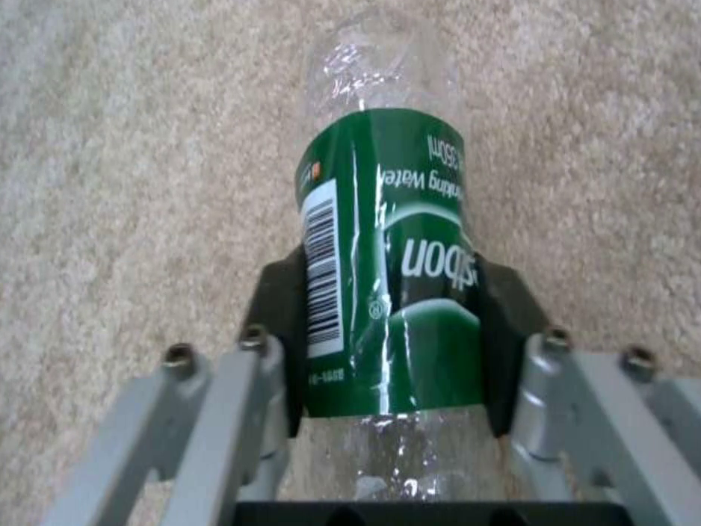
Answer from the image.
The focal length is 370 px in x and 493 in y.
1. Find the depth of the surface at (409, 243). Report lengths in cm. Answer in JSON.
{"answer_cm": 9.5}
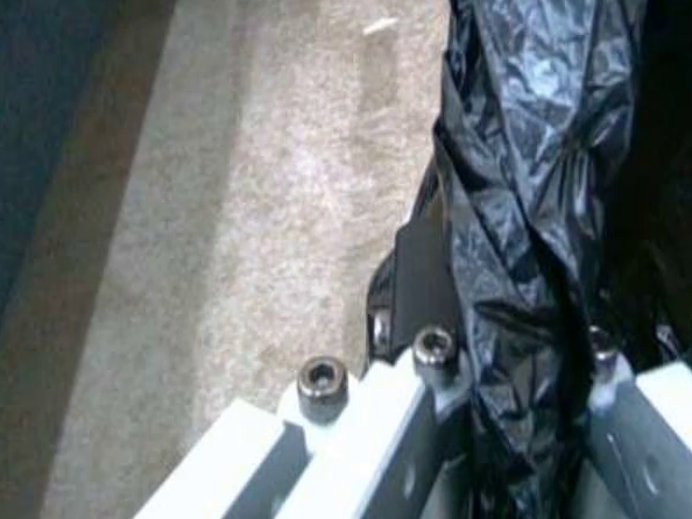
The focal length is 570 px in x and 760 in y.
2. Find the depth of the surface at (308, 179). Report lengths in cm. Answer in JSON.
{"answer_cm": 64.6}
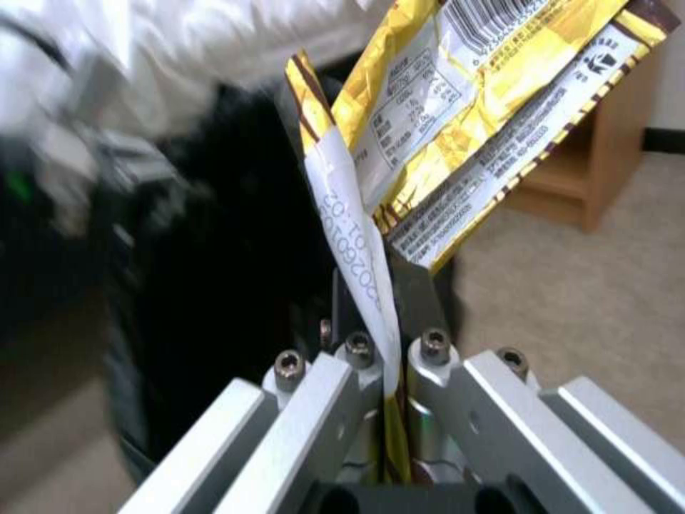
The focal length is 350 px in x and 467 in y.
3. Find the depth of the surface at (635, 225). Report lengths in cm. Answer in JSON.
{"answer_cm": 71.9}
